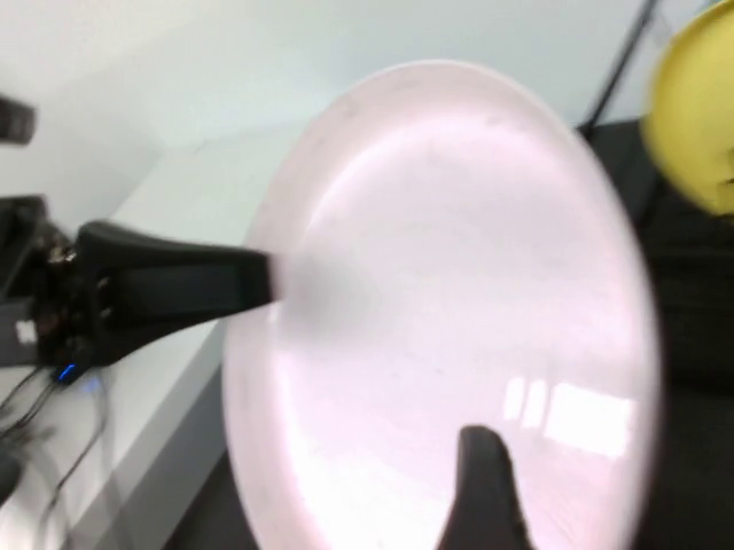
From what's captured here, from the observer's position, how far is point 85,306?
10.26 inches

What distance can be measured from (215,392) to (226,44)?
1.629ft

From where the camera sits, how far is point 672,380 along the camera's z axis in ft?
1.558

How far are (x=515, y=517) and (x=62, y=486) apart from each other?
82.6cm

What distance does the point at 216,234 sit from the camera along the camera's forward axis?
0.969 m

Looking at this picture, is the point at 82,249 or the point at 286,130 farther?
the point at 286,130

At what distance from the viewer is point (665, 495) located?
16.99 inches

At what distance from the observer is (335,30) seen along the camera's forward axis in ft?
2.763

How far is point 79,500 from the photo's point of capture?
76.4cm

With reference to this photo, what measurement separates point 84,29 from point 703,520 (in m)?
1.125

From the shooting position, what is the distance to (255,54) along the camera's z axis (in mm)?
973

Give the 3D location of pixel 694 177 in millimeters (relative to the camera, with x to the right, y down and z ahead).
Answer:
(229, -79, 488)

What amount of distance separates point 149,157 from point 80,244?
115.6 centimetres

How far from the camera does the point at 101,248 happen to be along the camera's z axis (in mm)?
260

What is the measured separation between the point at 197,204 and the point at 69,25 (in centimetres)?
38.6

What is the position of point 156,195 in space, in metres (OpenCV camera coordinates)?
(-0.361, -0.164, 1.209)

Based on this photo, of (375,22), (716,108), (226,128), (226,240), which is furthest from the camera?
(226,128)

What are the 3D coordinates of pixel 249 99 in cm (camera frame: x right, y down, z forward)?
(-17.8, -29.5, 107.7)

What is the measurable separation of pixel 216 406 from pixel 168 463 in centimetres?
8.1

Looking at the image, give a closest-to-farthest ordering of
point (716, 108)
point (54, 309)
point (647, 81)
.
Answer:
1. point (54, 309)
2. point (716, 108)
3. point (647, 81)

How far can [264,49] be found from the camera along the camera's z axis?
0.952 m

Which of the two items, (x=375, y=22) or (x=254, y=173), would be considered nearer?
(x=375, y=22)

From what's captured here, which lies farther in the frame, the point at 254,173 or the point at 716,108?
the point at 254,173
